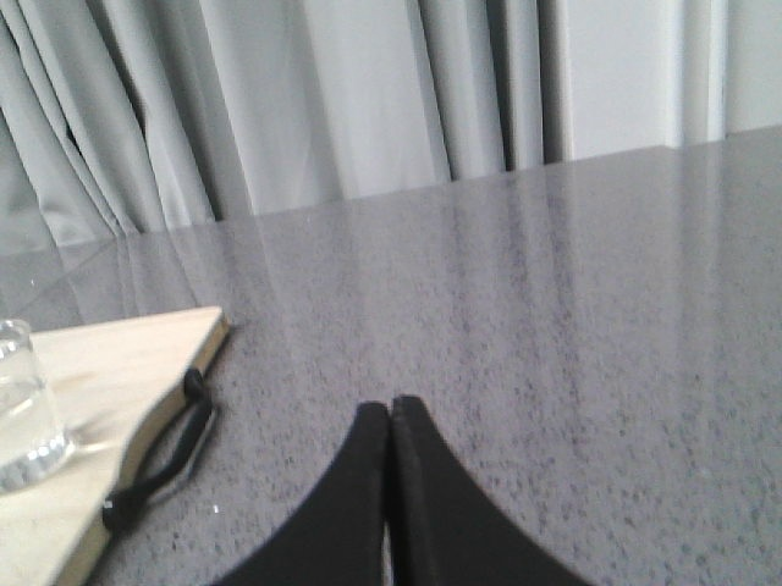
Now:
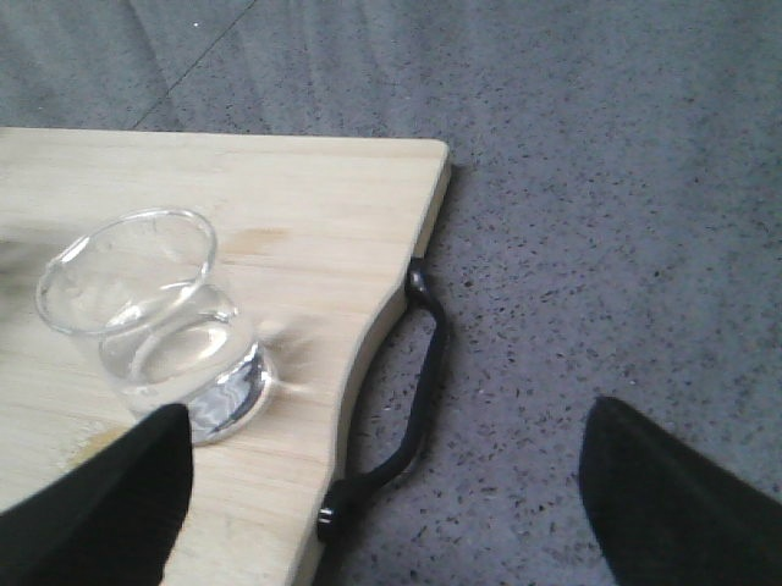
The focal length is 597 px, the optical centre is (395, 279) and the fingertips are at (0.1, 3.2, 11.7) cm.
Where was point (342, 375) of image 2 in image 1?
[129, 434]
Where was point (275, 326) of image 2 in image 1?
[79, 420]
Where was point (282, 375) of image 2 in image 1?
[82, 443]
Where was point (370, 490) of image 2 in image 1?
[146, 493]
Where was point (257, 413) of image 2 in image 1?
[61, 466]
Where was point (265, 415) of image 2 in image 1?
[67, 466]
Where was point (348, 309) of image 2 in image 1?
[137, 401]
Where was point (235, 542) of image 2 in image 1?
[39, 529]
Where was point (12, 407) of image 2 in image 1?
out of view
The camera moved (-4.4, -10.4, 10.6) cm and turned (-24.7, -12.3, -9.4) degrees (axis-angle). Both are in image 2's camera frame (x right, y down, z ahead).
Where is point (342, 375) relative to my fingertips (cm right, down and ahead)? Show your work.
Match in image 1: (129, 434)
Lens distortion: small
Without the rotation = (129, 434) rotated by (24.7, 12.3, 9.4) degrees = (274, 138)
Disparity in y = 138 - 375 = -237 px
Pixels from centre = 138 - 279 = -141 px
Depth = (focal length * move down - pixels from centre * move ahead) / disparity = (597 * (-10.4) - (-141) * 10.6) / (-237) = (-6208.8 - (-1494.6)) / (-237) = -4714.2 / (-237) = 19.9 cm
Right of the camera = (x - centre x) * depth / focal length = (342 - 395) * 19.9 / 597 = -1.8 cm
Down from the camera = (y - centre y) * depth / focal length = (375 - 279) * 19.9 / 597 = 3.2 cm
Offset = (right, down, depth) - fingertips = (-1.8, 3.2, 19.9) - (0.1, 3.2, 11.7) = (-1.9, 0.0, 8.2) cm
Between the fingers? no
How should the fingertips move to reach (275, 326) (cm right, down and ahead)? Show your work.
Match in image 1: (79, 420)
Lens distortion: small
Without the rotation = (79, 420) rotated by (24.7, 12.3, 9.4) degrees = (231, 118)
Disparity in y = 118 - 326 = -208 px
Pixels from centre = 118 - 279 = -161 px
Depth = (focal length * move down - pixels from centre * move ahead) / disparity = (597 * (-10.4) - (-161) * 10.6) / (-208) = (-6208.8 - (-1706.6)) / (-208) = -4502.2 / (-208) = 21.6 cm
Right of the camera = (x - centre x) * depth / focal length = (275 - 395) * 21.6 / 597 = -4.3 cm
Down from the camera = (y - centre y) * depth / focal length = (326 - 279) * 21.6 / 597 = 1.7 cm
Offset = (right, down, depth) - fingertips = (-4.3, 1.7, 21.6) - (0.1, 3.2, 11.7) = (-4.4, -1.5, 9.9) cm
Between the fingers? no
